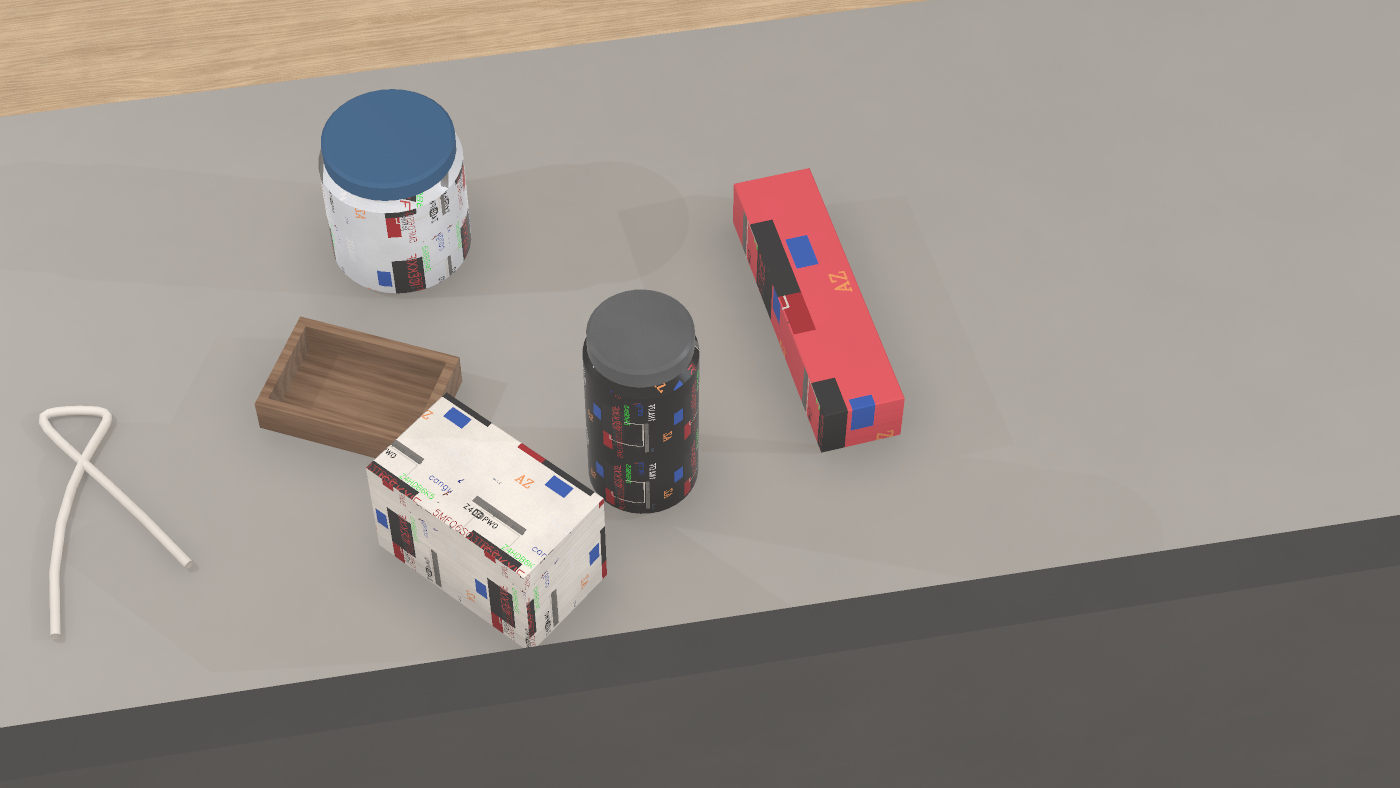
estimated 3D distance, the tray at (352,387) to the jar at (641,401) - 0.2m
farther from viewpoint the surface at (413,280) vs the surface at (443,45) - the surface at (443,45)
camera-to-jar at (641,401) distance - 1.4m
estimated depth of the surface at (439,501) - 1.4m
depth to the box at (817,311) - 1.5m
